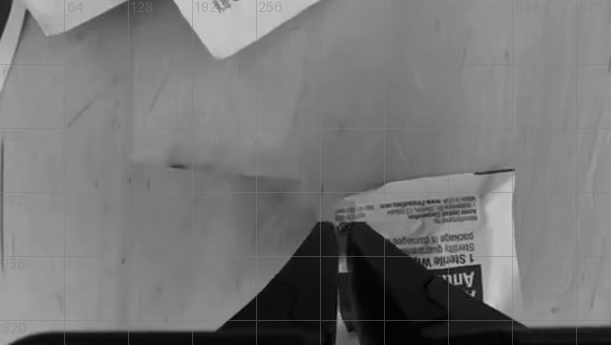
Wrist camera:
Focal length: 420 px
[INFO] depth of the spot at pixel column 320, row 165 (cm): 8.8
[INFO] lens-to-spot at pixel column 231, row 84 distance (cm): 8.5
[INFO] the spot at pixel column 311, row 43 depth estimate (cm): 8.3
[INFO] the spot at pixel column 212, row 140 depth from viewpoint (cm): 8.8
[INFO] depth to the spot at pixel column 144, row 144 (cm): 8.8
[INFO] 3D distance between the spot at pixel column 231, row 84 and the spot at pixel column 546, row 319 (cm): 8.7
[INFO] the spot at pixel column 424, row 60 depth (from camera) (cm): 8.3
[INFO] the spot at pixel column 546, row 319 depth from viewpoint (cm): 9.4
